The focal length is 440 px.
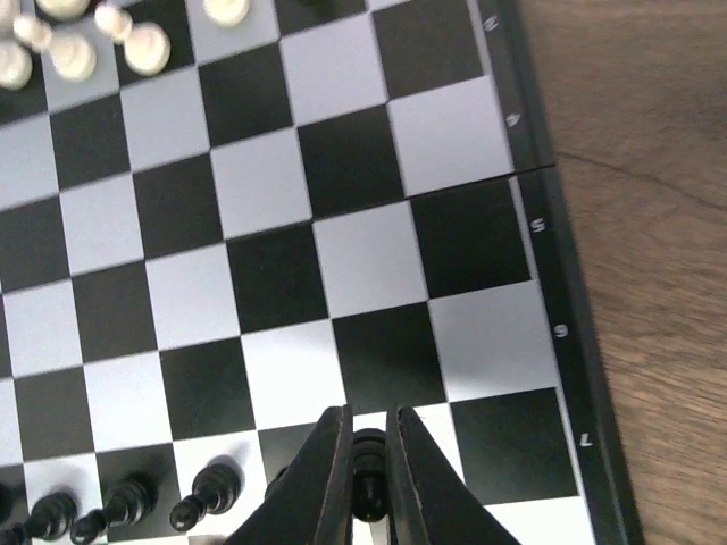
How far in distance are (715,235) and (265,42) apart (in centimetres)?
15.9

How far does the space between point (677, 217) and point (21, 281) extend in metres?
0.232

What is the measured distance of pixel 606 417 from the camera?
12.6 centimetres

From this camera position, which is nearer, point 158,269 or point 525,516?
point 525,516

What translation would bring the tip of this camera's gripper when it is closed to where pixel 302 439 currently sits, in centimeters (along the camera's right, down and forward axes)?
(-2.0, 2.0, 4.7)

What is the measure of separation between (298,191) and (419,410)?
0.263 ft

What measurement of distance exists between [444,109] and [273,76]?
0.059 metres

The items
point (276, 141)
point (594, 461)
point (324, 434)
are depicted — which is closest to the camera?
point (324, 434)

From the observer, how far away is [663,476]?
13.6cm

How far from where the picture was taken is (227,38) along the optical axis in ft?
0.505

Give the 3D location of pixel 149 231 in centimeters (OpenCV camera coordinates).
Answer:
(-7.5, -1.5, 15.7)

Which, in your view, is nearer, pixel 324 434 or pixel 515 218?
pixel 324 434

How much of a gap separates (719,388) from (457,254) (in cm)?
9.0

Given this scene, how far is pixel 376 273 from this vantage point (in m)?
0.140

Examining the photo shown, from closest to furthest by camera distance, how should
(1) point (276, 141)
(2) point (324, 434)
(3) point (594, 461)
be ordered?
(2) point (324, 434) < (3) point (594, 461) < (1) point (276, 141)

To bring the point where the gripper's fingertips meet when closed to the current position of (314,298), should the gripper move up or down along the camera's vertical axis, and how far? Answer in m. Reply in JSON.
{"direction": "up", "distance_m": 0.026}

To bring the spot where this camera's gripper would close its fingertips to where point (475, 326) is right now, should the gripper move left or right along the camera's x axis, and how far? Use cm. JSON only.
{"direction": "right", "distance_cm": 3.3}

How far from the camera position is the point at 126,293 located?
15.7 cm

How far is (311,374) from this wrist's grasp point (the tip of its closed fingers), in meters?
0.051

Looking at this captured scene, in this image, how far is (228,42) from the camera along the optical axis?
0.504ft

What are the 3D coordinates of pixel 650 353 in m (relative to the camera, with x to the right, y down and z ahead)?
(0.091, 0.026, 0.139)

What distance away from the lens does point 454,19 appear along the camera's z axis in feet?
0.458

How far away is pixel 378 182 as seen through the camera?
0.142 m

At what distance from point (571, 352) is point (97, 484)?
167 millimetres

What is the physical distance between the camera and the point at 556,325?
0.130 meters

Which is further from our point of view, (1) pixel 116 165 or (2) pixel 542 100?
(1) pixel 116 165

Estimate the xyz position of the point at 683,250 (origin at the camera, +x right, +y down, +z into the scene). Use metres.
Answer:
(0.101, -0.007, 0.138)
